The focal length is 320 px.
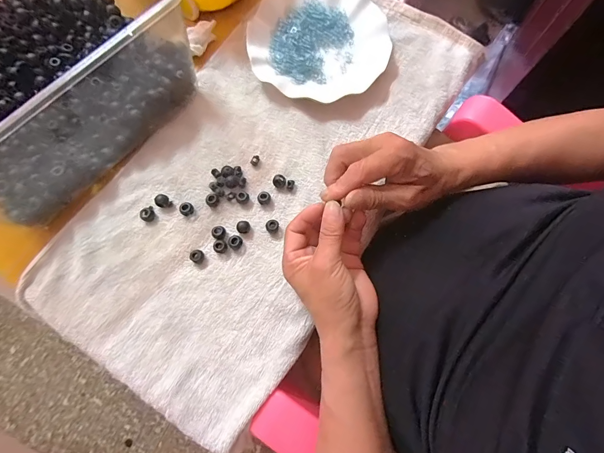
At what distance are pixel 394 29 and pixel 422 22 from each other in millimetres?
48

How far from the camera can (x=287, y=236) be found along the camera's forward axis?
12.65 inches

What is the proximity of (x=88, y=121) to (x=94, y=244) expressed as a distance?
0.484ft

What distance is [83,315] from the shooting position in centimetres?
34.7

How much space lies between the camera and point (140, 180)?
0.39 m

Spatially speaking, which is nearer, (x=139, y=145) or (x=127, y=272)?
(x=127, y=272)

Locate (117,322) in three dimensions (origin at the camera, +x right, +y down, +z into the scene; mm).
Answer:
(-198, 104, 344)

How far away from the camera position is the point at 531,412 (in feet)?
0.58

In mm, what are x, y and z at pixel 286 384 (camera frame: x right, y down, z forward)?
(-18, 182, 362)

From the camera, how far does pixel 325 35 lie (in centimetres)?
43.5

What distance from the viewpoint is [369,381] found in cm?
28.3

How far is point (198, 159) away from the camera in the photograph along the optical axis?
1.299ft

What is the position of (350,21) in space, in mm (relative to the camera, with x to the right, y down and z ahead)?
(66, -279, 438)

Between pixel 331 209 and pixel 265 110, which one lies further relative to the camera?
pixel 265 110

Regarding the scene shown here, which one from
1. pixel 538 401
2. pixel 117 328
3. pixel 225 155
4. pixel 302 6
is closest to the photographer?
pixel 538 401

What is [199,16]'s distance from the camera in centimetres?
45.4

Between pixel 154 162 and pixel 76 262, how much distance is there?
14.3 centimetres

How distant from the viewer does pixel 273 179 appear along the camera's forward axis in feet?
1.27

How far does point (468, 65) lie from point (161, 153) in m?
0.42

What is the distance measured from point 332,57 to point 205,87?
17.5 centimetres

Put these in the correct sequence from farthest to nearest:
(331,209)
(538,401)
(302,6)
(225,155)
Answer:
(302,6) > (225,155) > (331,209) > (538,401)

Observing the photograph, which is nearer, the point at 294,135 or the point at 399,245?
the point at 399,245

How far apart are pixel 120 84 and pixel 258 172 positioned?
19.7 cm
